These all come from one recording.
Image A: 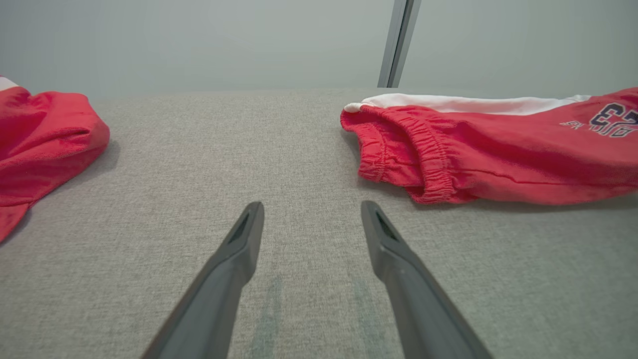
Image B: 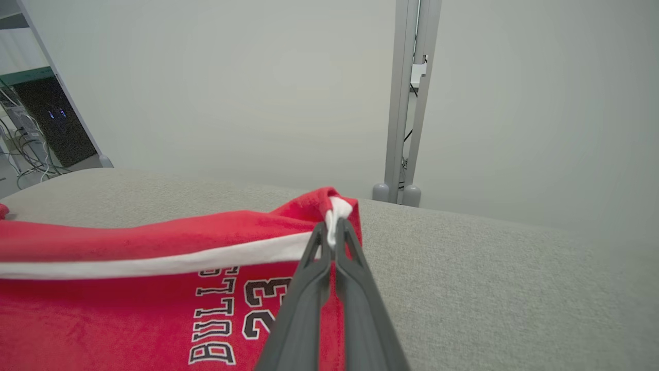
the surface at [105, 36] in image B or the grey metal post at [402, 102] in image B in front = grey metal post at [402, 102] in image B
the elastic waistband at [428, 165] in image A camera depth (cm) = 16.3
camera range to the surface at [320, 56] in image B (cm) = 49.3
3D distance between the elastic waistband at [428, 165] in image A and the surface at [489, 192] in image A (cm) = 5.0
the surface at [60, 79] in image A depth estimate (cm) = 55.5
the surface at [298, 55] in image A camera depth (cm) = 60.8
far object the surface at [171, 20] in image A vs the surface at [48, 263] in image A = surface at [171, 20] in image A
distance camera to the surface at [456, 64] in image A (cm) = 68.4
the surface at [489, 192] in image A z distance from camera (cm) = 16.9
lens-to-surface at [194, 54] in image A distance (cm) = 57.2
